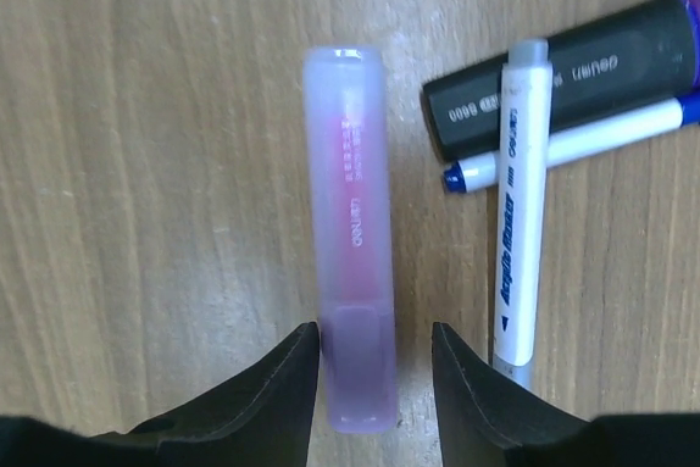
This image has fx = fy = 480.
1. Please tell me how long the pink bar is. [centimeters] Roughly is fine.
The span of the pink bar along its longest direction is 12 cm.
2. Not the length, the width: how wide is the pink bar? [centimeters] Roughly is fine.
To fit around the pink bar, the fingers should spread 2 cm.
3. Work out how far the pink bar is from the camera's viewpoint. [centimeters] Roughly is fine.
The z-distance from the camera to the pink bar is 13 cm.
